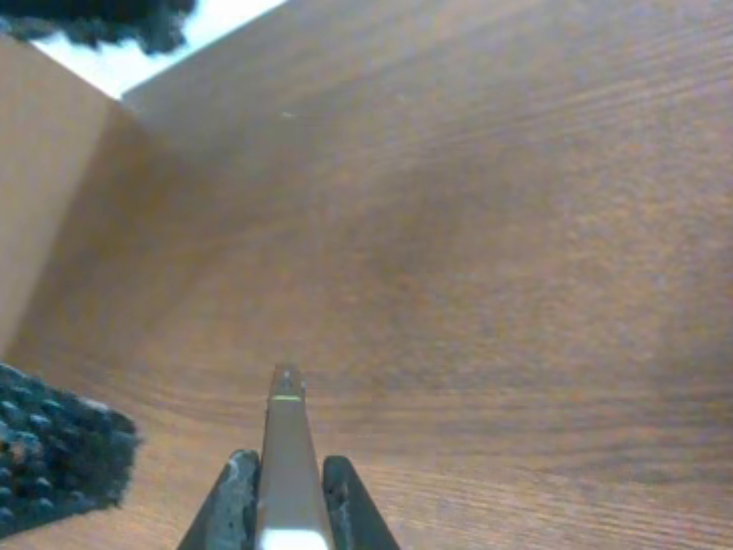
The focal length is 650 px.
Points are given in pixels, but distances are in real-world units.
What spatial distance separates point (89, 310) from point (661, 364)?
1.689ft

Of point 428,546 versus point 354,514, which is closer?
point 354,514

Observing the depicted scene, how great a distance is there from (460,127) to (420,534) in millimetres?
231

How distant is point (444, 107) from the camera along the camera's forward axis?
0.42 metres

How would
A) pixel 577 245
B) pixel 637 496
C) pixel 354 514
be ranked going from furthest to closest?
pixel 577 245 > pixel 637 496 > pixel 354 514

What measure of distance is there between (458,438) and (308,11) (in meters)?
0.45

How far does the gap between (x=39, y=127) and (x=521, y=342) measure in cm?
67.7

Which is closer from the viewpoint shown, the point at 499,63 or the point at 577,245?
the point at 577,245

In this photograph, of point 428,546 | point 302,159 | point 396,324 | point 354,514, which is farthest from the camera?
point 302,159

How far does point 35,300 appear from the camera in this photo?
2.327ft

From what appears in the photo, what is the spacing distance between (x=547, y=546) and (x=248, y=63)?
1.689 feet

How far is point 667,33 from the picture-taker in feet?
1.10

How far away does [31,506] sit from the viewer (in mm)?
109

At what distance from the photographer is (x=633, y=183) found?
1.022 feet

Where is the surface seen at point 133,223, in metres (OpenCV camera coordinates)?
(-0.233, -0.051, 0.632)

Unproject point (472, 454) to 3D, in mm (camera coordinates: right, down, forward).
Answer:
(46, 80, 300)

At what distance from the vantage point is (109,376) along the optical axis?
20.85 inches

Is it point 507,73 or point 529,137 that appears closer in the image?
point 529,137

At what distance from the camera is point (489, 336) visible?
1.056 ft

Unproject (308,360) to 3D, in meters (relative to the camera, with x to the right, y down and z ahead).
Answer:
(-0.036, 0.051, 0.392)

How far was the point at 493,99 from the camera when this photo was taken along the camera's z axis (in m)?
0.39

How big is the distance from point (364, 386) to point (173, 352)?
0.636ft

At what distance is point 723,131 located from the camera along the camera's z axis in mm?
295
